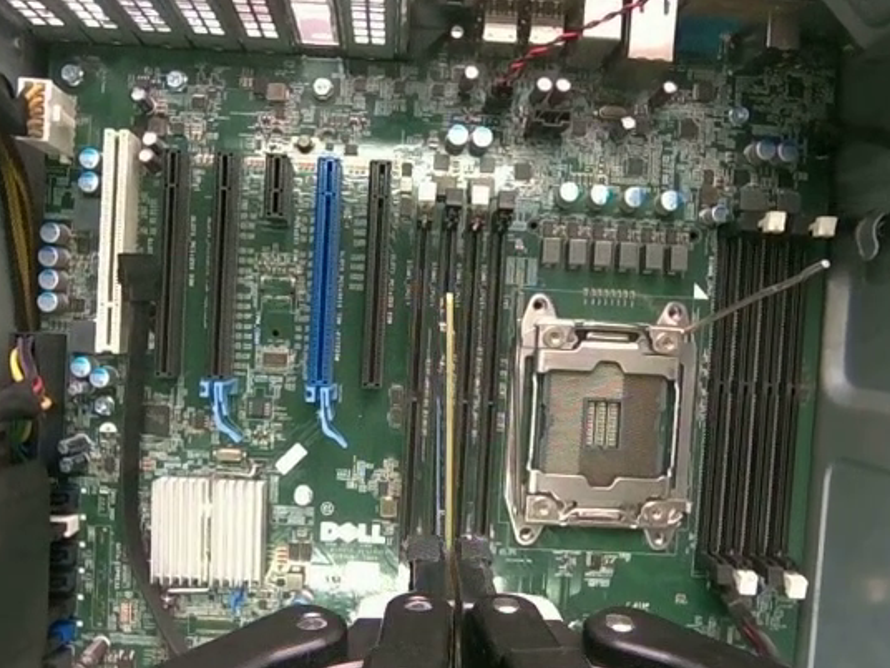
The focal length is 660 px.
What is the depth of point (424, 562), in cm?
14.2
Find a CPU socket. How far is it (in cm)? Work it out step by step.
Pixel: (600, 407)
Edge pixels: (594, 526), (606, 322)
Size in pixels = sqrt((606 - 594)^2 + (526 - 322)^2) = 204 px
Physical size: about 8.3 cm
Distance from the camera = focal length * physical size / size in pixels = 660 * 8.3 / 204 = 26.9 cm
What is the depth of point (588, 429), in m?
0.267
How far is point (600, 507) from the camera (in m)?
0.267
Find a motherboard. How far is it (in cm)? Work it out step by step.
Pixel: (442, 270)
Edge pixels: (72, 370), (815, 372)
Size in pixels = sqrt((815 - 72)^2 + (372 - 370)^2) = 743 px
Physical size: about 30.3 cm
Distance from the camera = focal length * physical size / size in pixels = 660 * 30.3 / 743 = 26.9 cm
